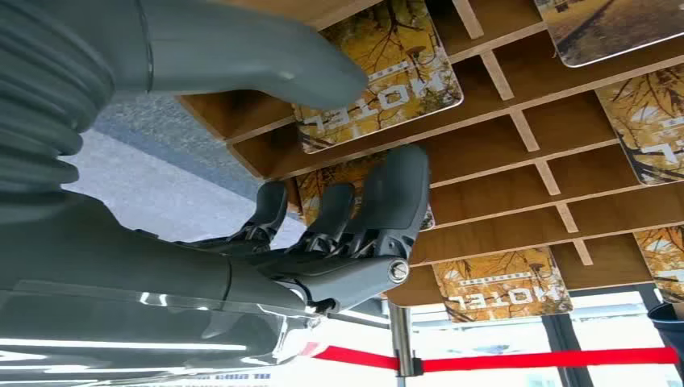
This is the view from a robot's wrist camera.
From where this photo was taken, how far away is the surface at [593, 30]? About 47 mm.
